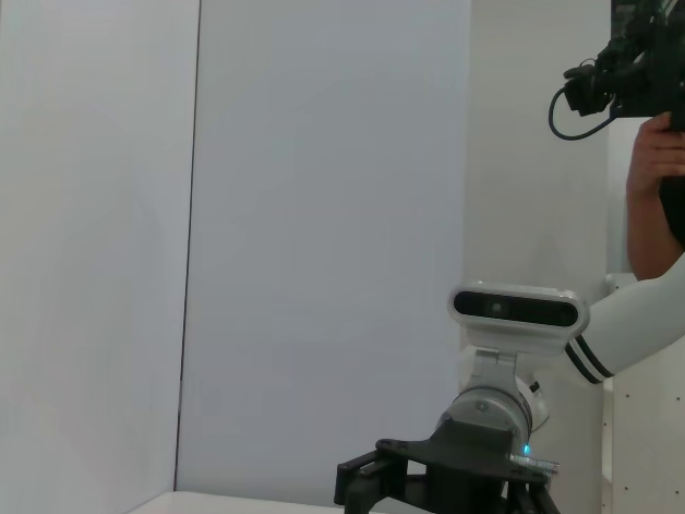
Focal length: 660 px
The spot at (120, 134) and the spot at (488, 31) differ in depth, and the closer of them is the spot at (120, 134).
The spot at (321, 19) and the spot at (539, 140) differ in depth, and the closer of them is the spot at (321, 19).
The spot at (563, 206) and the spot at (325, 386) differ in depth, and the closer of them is the spot at (325, 386).
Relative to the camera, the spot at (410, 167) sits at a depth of 92.9 cm.
